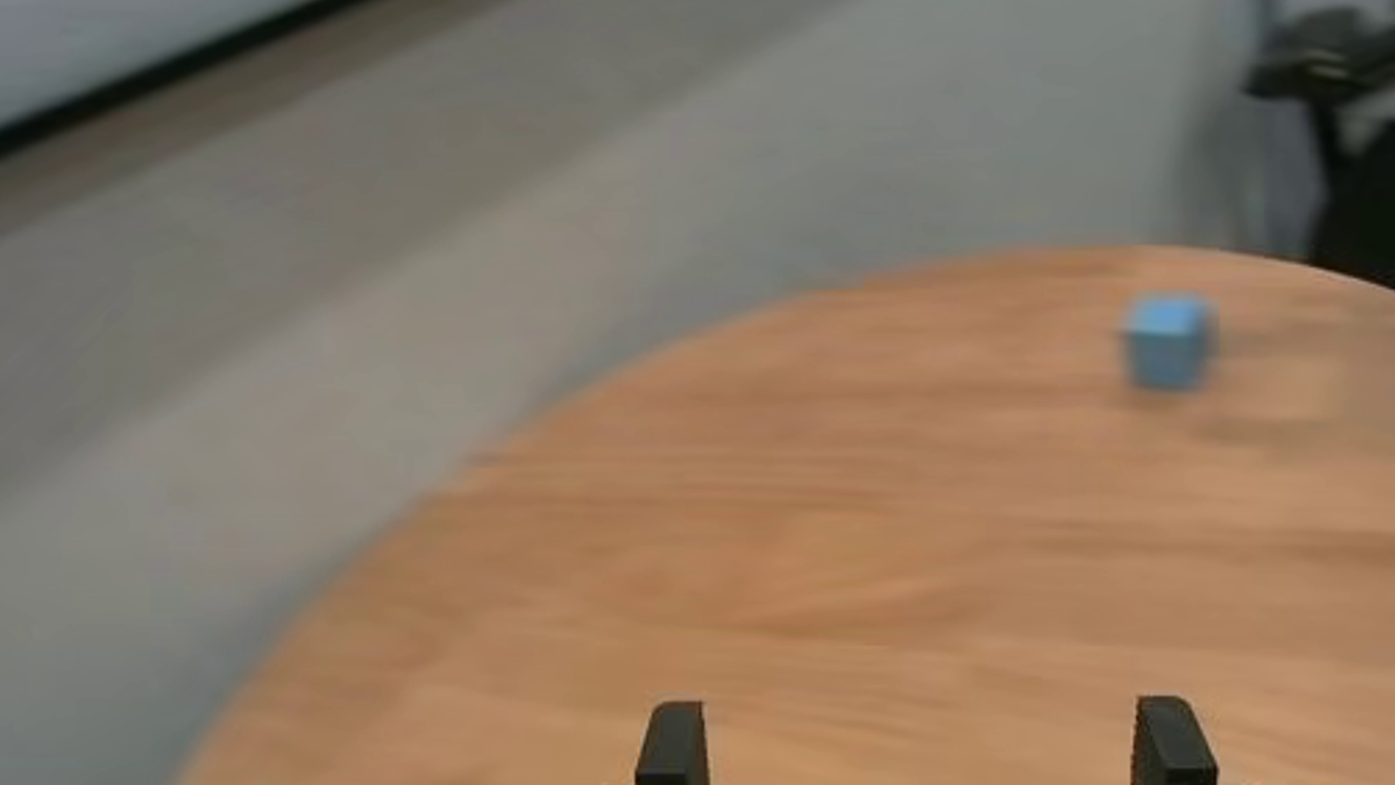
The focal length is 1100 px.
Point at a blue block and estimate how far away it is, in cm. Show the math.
Pixel: (1170, 332)
Edges: (1170, 296), (1170, 388)
Span in pixels = 388 - 296 = 92 px
Physical span ≈ 4.1 cm
Distance from the camera = focal length · physical span / span in pixels = 1100 · 4.1 / 92 = 49.0 cm
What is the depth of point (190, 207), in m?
0.497
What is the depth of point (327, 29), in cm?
53.0
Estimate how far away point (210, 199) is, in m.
0.503
